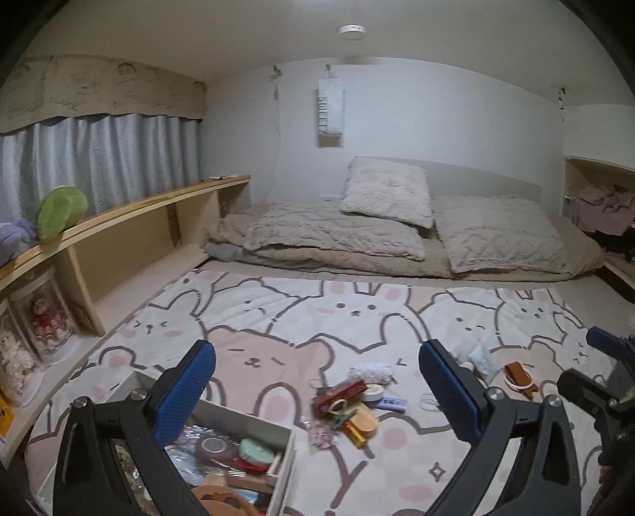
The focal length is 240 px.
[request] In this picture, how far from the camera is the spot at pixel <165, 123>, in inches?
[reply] The camera is 33.7 in from the spot at pixel <165, 123>.
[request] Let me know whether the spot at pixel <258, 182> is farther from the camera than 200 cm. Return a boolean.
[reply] False
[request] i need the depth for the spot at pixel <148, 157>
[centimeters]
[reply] Roughly 82.3 cm.
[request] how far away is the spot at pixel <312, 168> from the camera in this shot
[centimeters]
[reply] The depth is 117.0 cm.
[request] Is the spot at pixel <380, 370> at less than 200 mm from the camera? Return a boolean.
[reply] False
